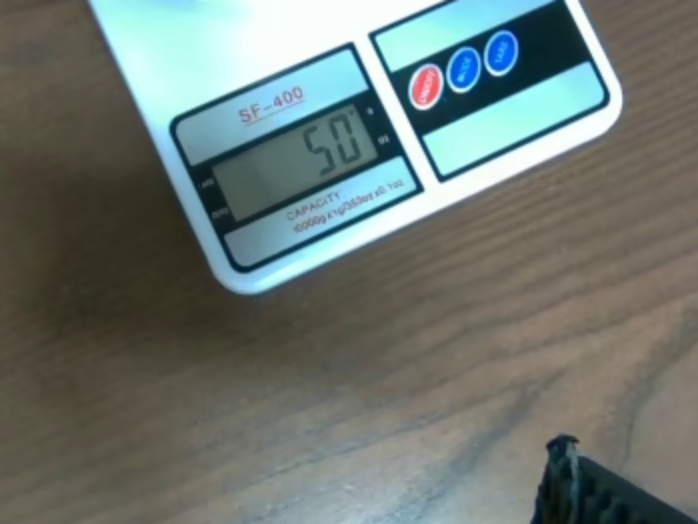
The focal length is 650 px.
Q1. Need to know how long the display at x=315, y=153 is before moving on.
[A] 2 in
[B] 3 in
A1. A

